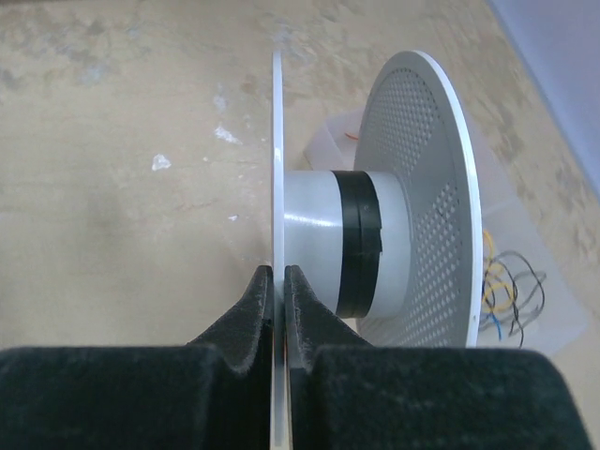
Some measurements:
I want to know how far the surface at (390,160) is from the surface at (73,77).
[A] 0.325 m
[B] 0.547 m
A

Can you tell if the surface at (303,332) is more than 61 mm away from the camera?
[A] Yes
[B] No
A

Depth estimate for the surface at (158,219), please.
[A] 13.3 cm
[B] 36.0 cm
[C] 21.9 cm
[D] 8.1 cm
B

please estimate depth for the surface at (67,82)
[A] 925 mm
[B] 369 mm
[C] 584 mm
B

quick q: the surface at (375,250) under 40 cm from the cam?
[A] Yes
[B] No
A

